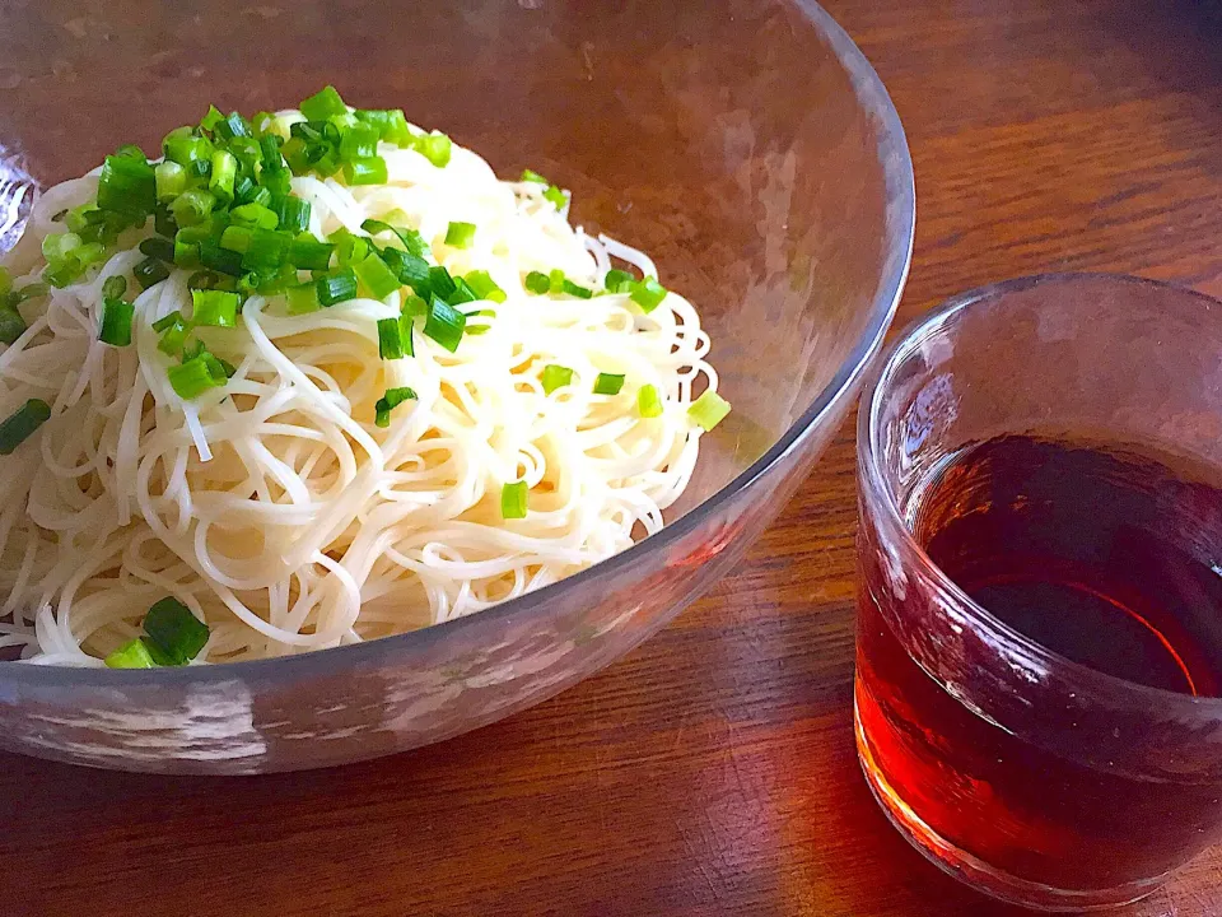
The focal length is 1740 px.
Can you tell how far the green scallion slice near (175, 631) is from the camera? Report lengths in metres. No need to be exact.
0.28 m
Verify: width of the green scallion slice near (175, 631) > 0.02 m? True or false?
false
